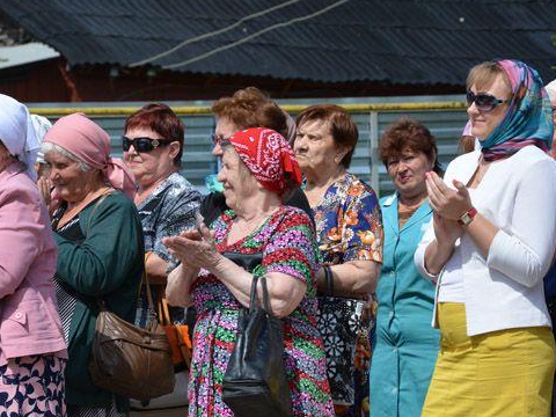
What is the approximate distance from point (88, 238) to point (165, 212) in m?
1.57

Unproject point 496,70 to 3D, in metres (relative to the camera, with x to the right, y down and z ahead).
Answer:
(0.83, -0.53, 10.32)

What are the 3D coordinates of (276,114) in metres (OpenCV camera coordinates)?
(-0.01, -0.44, 12.56)

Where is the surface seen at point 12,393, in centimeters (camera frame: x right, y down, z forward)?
(-98, 68, 995)

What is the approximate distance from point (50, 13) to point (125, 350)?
884 inches

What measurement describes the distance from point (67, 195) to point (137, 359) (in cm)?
94

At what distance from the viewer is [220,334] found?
10414 mm

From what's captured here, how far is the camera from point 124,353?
36.1ft

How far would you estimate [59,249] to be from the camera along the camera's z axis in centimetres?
1117

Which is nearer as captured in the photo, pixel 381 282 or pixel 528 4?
pixel 381 282

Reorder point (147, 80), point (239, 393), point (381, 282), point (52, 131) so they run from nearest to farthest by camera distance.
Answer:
point (239, 393) < point (52, 131) < point (381, 282) < point (147, 80)

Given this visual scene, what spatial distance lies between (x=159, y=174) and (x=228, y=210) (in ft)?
5.38

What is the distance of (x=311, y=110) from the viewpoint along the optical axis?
12980 mm

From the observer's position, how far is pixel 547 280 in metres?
11.6

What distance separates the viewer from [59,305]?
11272mm

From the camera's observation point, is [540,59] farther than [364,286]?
Yes

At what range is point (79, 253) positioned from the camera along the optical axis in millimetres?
11042

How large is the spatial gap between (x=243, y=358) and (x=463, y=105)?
9.68m

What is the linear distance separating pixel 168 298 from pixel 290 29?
2470cm

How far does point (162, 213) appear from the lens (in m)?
12.8

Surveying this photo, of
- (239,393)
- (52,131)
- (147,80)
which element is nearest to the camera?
(239,393)

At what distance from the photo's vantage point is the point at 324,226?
39.9ft

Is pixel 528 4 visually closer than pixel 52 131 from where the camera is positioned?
No
